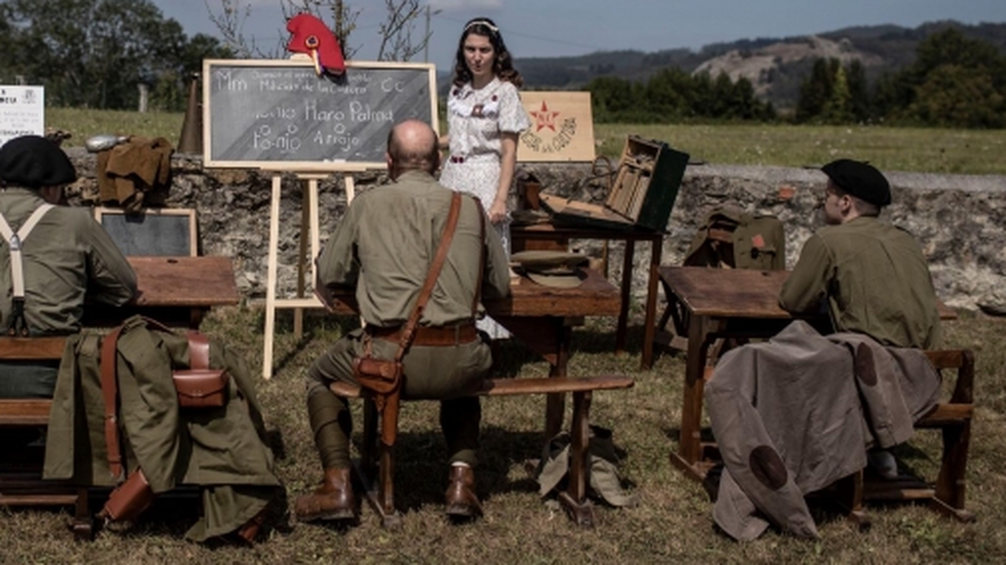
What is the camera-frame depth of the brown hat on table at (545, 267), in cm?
527.7
